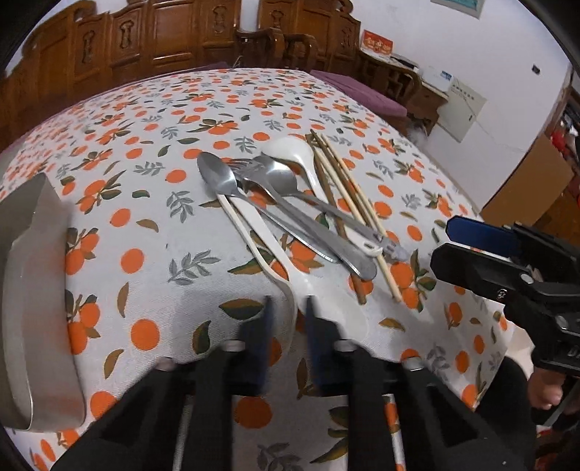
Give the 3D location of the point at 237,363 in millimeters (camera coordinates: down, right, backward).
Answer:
(47, -19, -71)

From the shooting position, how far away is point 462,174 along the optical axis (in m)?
1.26

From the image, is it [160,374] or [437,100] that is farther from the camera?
[437,100]

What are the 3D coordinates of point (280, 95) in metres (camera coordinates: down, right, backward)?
(-0.272, -0.018, -0.377)

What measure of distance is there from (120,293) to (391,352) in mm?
197

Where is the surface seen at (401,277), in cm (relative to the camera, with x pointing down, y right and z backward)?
(3.5, 9.6, -17.5)

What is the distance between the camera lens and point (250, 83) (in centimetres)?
40.9

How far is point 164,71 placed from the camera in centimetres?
76.7

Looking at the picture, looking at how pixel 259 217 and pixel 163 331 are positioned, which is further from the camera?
pixel 259 217

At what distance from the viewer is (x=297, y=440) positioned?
0.296ft

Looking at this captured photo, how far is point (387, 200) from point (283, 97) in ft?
0.94

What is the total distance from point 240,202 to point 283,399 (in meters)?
0.15

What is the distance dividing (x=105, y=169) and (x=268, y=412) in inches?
11.09

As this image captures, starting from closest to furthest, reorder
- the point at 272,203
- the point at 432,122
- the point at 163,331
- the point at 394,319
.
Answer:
the point at 163,331 → the point at 394,319 → the point at 272,203 → the point at 432,122

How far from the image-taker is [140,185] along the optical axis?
180mm

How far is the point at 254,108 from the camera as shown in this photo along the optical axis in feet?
1.03

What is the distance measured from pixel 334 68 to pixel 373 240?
1.48 metres

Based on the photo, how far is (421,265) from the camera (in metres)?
0.19

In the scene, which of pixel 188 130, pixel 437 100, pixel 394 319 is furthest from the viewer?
pixel 437 100

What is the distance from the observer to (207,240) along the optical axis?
160 mm

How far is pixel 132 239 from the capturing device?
14.7 cm

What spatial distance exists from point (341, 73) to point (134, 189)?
1531mm

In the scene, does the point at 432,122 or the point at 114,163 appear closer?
the point at 114,163
